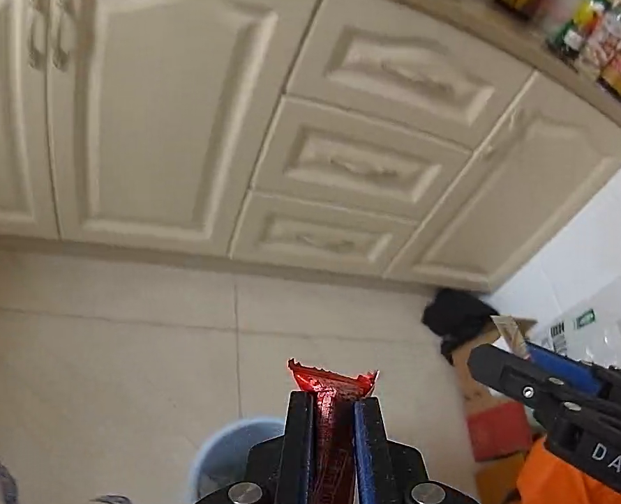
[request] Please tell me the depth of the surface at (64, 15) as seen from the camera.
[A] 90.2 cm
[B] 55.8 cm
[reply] [B]
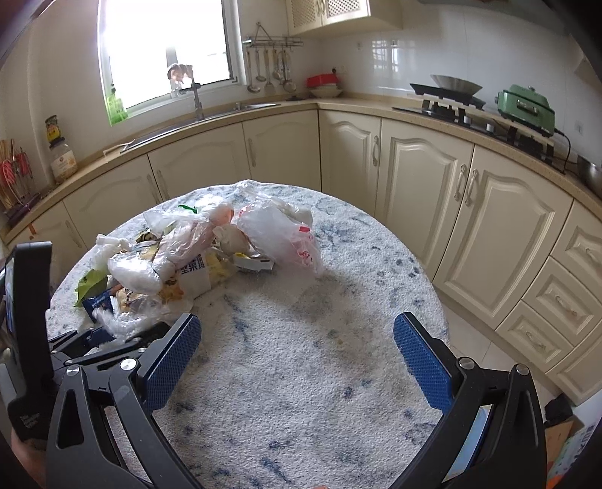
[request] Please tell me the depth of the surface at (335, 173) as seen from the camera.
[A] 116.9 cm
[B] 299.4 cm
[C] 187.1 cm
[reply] [A]
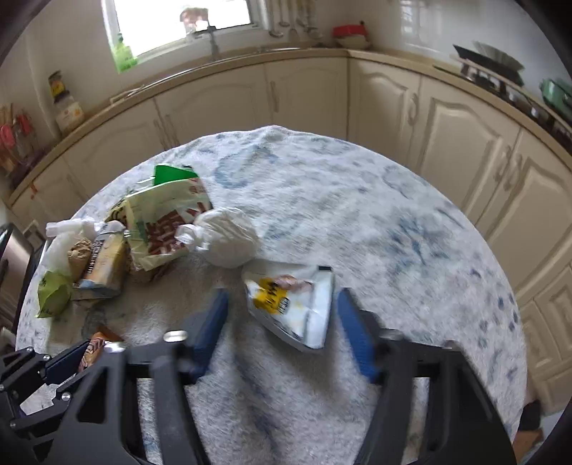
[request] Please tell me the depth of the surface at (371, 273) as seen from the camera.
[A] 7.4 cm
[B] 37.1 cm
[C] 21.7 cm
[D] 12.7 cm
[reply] [D]
